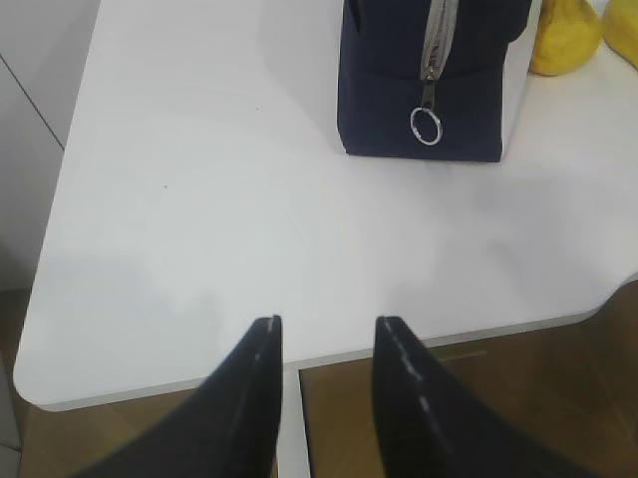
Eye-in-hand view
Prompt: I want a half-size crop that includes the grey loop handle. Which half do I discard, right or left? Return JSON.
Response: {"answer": "left"}

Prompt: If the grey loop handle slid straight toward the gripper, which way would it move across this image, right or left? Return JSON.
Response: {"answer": "left"}

